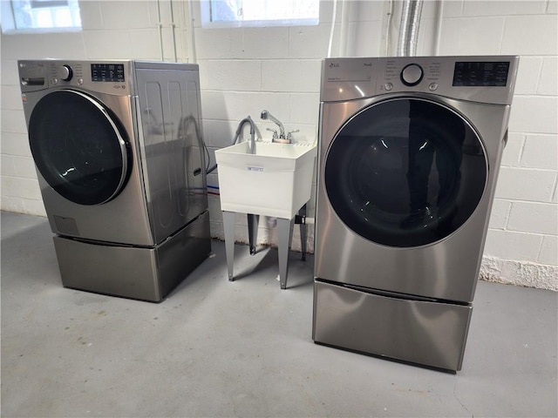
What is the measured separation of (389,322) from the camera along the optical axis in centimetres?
149

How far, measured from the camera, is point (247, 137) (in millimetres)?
2426

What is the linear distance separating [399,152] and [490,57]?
0.39m

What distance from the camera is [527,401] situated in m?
1.36

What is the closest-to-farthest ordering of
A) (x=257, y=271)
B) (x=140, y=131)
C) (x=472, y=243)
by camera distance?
(x=472, y=243), (x=140, y=131), (x=257, y=271)

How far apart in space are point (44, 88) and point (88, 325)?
44.5 inches

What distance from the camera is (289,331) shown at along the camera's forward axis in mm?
1733

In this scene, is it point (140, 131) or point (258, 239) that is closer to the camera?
point (140, 131)

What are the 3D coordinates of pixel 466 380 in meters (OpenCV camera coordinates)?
(0.74, 0.68, 1.45)

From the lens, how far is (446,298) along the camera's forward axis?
54.7 inches

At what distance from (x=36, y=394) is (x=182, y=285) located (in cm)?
87

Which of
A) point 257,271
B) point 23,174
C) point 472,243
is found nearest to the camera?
point 472,243

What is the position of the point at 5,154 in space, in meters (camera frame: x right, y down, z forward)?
(-2.32, -0.46, 3.10)

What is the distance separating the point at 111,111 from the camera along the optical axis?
1.62m

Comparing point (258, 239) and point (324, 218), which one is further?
point (258, 239)

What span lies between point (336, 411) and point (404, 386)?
306mm

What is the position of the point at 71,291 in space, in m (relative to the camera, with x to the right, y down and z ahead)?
(-1.16, 0.46, 2.05)

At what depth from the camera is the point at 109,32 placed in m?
2.48

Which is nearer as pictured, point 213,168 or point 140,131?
point 140,131

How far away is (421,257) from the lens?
1357 mm

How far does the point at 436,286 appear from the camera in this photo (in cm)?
138

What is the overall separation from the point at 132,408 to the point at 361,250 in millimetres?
1020

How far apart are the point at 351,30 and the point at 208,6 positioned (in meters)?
0.92
